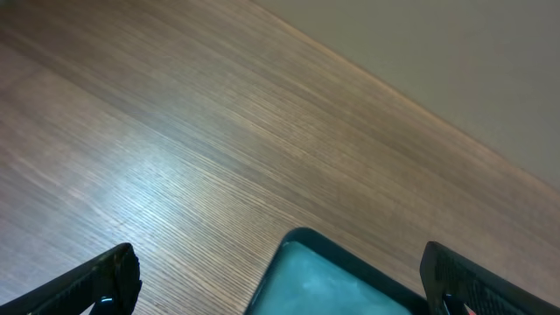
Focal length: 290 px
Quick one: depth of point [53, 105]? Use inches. 12.6 inches
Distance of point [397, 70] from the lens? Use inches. 16.6 inches
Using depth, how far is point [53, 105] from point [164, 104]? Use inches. 4.7 inches
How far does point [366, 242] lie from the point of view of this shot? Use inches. 13.2 inches
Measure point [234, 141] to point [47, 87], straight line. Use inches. 8.8 inches
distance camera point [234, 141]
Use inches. 13.9 inches
